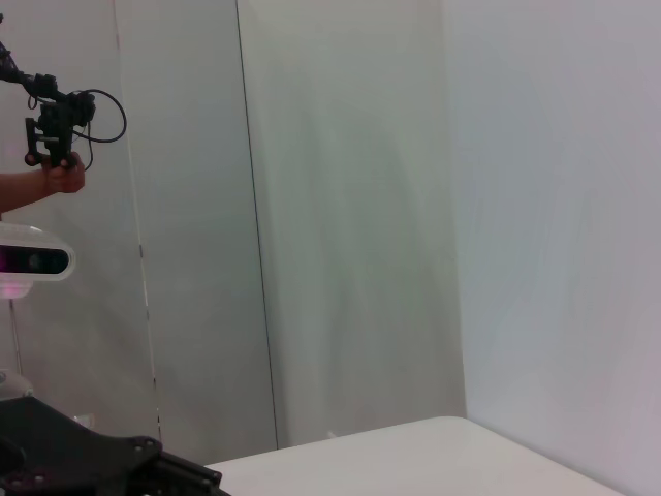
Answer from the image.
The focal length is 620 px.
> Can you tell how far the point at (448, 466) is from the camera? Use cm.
Approximately 66 cm.
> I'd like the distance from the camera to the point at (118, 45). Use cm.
Around 145 cm.
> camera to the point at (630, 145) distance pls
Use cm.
That's 53 cm.
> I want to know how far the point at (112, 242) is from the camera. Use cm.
I'd estimate 150 cm.
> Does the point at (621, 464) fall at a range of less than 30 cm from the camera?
no
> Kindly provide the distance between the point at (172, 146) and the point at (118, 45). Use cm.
Around 25 cm.
